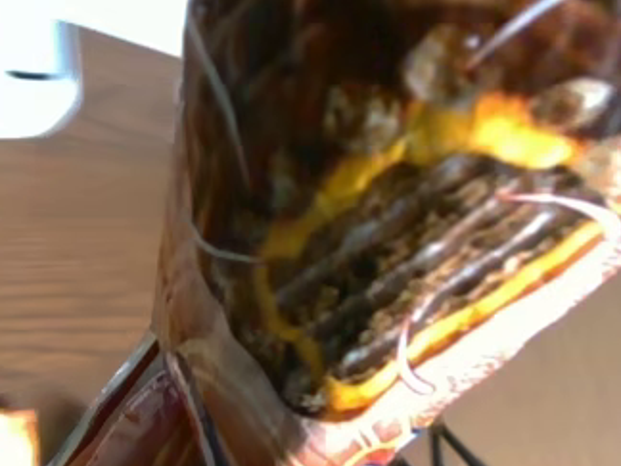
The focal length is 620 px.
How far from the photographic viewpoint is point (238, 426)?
0.069 meters

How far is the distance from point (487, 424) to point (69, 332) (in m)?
0.831

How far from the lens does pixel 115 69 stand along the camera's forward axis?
67.5cm

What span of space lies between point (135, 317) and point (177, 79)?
0.337 m

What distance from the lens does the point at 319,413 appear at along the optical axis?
64 millimetres

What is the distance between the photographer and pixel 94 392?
50.6cm

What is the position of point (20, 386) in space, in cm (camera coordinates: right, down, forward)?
(-21.9, 11.6, 44.8)

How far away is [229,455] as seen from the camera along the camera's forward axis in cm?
7.0

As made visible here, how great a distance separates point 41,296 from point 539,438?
882mm

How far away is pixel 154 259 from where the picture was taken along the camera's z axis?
0.625m

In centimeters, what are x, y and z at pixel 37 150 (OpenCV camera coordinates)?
(-24.6, -7.4, 54.1)

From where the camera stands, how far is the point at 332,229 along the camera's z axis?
0.060 m

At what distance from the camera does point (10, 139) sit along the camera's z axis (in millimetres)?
519

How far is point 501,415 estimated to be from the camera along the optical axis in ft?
3.607

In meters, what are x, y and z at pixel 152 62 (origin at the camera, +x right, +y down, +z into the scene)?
(-0.192, -0.206, 0.743)
